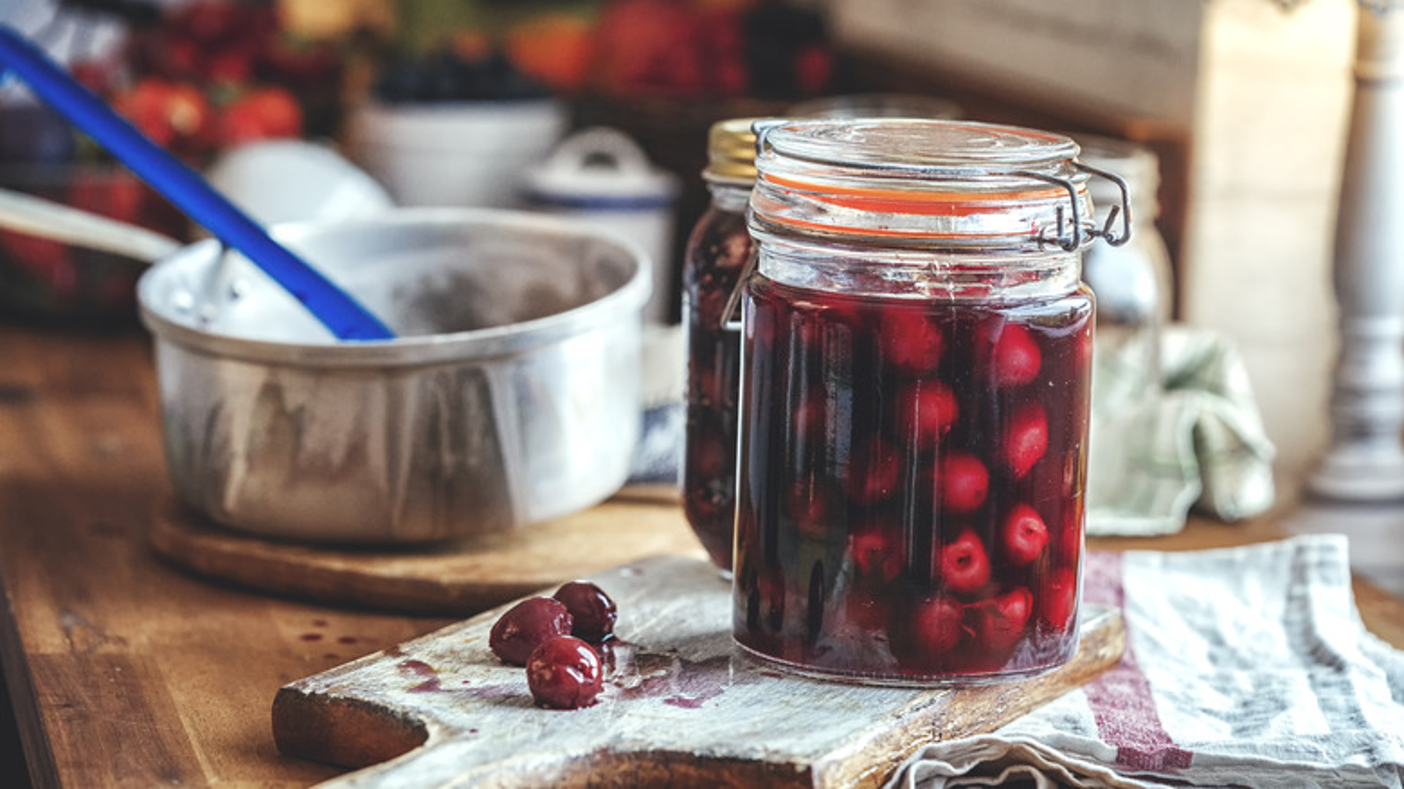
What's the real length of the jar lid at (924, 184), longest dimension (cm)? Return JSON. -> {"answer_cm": 9.9}
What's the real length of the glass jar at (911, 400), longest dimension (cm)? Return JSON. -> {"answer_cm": 16.6}
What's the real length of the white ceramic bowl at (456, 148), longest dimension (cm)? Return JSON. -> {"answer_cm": 12.4}
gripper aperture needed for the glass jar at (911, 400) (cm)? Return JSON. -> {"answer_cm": 10.2}
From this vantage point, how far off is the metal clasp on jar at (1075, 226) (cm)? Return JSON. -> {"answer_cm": 78.4}
